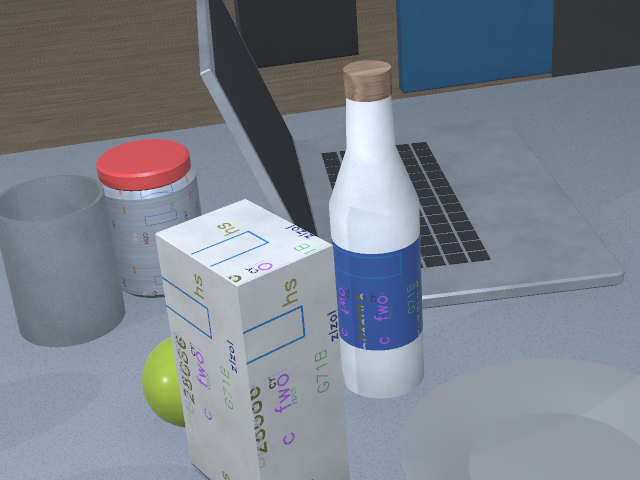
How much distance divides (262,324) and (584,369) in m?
0.27

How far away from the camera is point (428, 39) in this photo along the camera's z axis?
3.21 m

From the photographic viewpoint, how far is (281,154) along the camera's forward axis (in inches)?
37.16

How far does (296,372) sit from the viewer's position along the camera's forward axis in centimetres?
60.2

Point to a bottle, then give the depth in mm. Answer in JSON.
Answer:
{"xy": [376, 245], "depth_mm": 691}

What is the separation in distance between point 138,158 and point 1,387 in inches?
8.32

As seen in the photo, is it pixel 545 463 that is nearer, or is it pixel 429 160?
pixel 545 463

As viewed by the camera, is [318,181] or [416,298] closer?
[416,298]

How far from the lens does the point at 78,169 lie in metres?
1.15

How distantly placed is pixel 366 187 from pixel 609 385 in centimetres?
21.4

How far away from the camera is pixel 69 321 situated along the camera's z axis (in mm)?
826

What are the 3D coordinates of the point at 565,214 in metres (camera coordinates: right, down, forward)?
(0.219, -0.023, 0.951)

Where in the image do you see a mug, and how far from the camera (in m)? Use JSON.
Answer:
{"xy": [60, 260], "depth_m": 0.802}

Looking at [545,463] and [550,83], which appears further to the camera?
[550,83]

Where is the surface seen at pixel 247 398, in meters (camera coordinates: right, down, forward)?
(-0.040, 0.088, 0.590)

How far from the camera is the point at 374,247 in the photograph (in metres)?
0.69

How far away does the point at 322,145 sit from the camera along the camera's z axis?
1.13 metres

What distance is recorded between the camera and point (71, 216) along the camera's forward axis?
2.599ft

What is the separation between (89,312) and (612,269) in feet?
1.37
